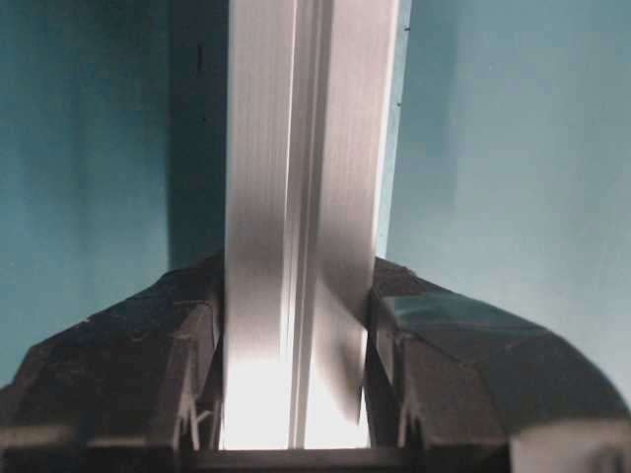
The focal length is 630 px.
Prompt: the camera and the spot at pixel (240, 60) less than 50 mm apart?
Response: no

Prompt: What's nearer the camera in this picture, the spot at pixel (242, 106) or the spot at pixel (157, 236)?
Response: spot at pixel (242, 106)

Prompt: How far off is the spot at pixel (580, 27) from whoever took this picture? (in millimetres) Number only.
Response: 177

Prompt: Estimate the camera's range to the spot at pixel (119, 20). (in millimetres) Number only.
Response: 170

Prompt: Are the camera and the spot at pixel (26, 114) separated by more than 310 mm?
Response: no

